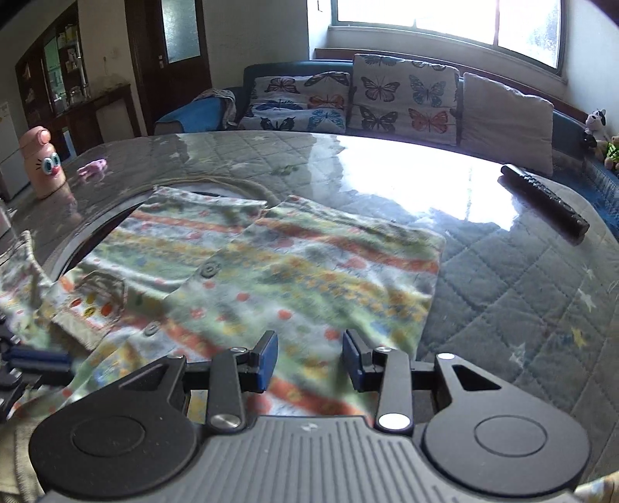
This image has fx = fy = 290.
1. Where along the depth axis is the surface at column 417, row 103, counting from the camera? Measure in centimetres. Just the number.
131.2
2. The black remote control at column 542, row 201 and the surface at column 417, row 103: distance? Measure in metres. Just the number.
1.325
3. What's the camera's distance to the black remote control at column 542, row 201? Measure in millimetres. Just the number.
299
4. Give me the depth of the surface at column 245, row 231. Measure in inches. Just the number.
10.2
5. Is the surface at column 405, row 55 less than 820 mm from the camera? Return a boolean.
false
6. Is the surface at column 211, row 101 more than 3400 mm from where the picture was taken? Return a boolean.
false
